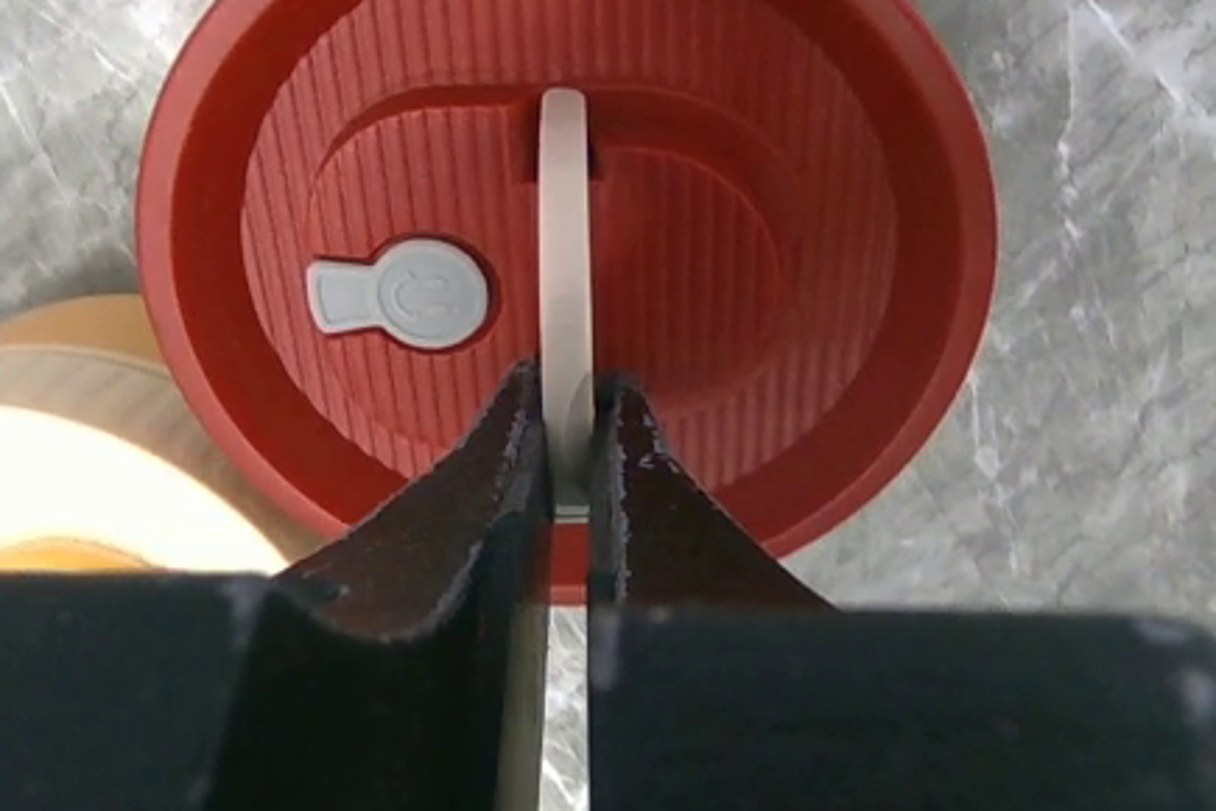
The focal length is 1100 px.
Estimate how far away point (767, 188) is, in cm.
15.3
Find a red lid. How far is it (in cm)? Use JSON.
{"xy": [789, 191], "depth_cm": 15.4}
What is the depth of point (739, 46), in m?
0.145
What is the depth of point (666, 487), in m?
0.100
